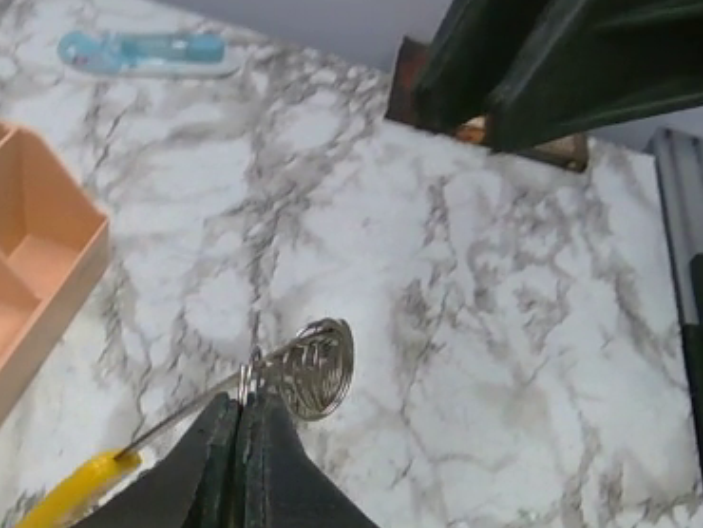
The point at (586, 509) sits 18 inches from the camera.
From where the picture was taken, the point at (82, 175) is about 22 inches away.
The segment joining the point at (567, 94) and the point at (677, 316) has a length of 19 inches.
